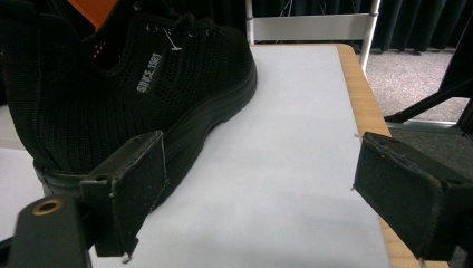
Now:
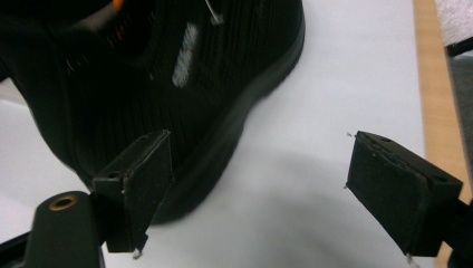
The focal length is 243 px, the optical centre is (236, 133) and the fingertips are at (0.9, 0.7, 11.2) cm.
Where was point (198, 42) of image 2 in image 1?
[161, 64]
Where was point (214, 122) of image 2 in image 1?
[173, 125]
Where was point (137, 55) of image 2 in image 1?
[108, 70]
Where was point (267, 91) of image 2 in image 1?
[224, 117]
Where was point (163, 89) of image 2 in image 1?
[128, 95]
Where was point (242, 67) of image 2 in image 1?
[198, 85]
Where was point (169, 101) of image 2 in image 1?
[132, 104]
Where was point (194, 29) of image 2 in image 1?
[158, 57]
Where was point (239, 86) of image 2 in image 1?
[196, 100]
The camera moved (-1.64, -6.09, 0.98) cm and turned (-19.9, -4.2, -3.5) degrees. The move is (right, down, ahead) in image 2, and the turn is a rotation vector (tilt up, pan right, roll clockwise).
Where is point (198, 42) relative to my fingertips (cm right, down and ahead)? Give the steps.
In image 1: (161, 64)
Lens distortion: small
Without the rotation = (161, 64) rotated by (19.9, 4.2, 3.5) degrees = (176, -44)
Shift in y = -44 − 42 = -86 px
Pixels from centre = -44 − 133 = -177 px
Depth = (focal length × move down − pixels from centre × move ahead) / shift = (243 × (-6.09) − (-177) × 0.98) / (-86) = (-1479.87 − (-173.46)) / (-86) = -1306.41 / (-86) = 15.2 cm
Right of the camera = (x − centre x) × depth / focal length = (198 − 236) × 15.2 / 243 = -2.4 cm
Down from the camera = (y − centre y) × depth / focal length = (42 − 133) × 15.2 / 243 = -5.7 cm
Offset = (right, down, depth) − fingertips = (-2.4, -5.7, 15.2) − (0.9, 0.7, 11.2) = (-3.3, -6.4, 4.0) cm
Between the fingers? no
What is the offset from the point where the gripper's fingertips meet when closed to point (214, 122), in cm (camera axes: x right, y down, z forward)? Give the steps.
In image 1: (173, 125)
Lens distortion: small
Without the rotation = (173, 125) rotated by (19.9, 4.2, 3.5) degrees = (191, 33)
Shift in y = 33 − 122 = -89 px
Pixels from centre = 33 − 133 = -100 px
Depth = (focal length × move down − pixels from centre × move ahead) / shift = (243 × (-6.09) − (-100) × 0.98) / (-89) = (-1479.87 − (-98)) / (-89) = -1381.87 / (-89) = 15.5 cm
Right of the camera = (x − centre x) × depth / focal length = (214 − 236) × 15.5 / 243 = -1.4 cm
Down from the camera = (y − centre y) × depth / focal length = (122 − 133) × 15.5 / 243 = -0.7 cm
Offset = (right, down, depth) − fingertips = (-1.4, -0.7, 15.5) − (0.9, 0.7, 11.2) = (-2.3, -1.4, 4.3) cm
Between the fingers? no
